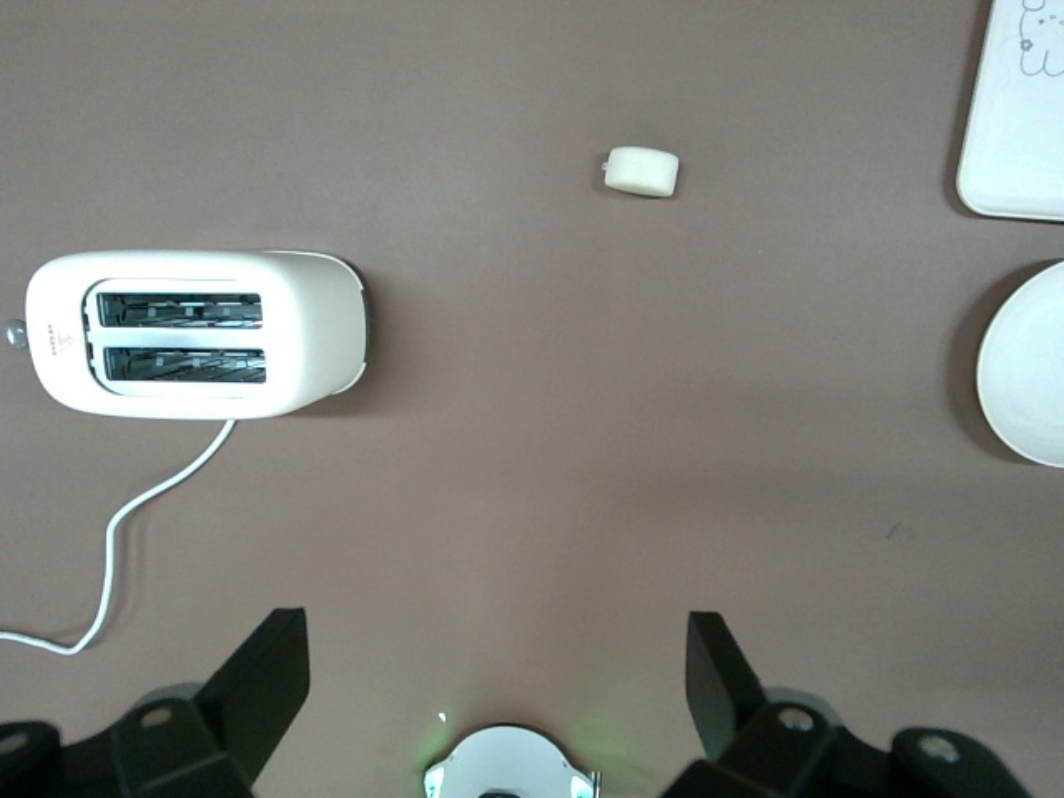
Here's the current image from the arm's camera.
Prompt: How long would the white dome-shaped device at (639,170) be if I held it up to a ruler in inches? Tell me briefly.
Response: 2.5 inches, roughly.

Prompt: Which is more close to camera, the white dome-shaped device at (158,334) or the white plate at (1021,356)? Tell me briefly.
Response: The white dome-shaped device is nearer.

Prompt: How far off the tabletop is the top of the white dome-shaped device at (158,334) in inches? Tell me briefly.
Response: It reaches 6.4 inches.

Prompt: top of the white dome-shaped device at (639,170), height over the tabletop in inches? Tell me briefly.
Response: It reaches 1.5 inches.

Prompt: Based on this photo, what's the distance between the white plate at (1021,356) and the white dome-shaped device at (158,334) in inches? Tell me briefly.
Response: Roughly 30.2 inches in a straight line.

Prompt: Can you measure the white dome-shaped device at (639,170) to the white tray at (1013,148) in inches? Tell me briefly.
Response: About 13.4 inches, straight-line.

